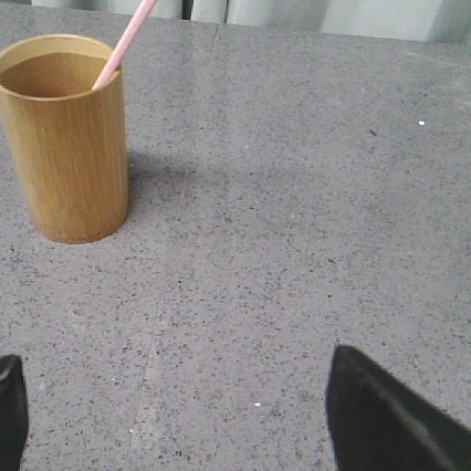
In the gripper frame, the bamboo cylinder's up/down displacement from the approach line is 2 centimetres up.
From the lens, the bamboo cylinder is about 33 centimetres away.
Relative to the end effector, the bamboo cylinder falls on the left.
